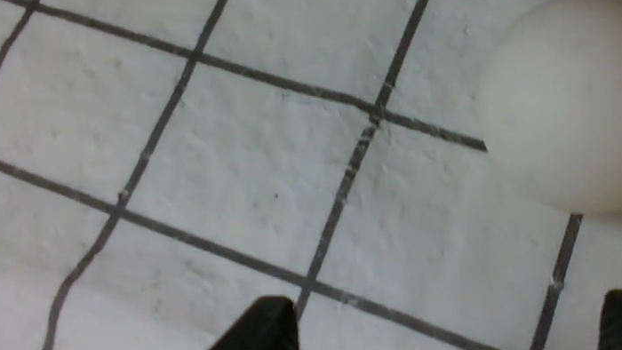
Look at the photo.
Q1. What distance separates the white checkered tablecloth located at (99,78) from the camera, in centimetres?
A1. 20.0 centimetres

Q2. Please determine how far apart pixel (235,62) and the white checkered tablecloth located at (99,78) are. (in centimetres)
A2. 3.3 centimetres

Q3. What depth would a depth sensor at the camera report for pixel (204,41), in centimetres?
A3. 19.6 centimetres

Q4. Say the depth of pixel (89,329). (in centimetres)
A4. 17.9 centimetres

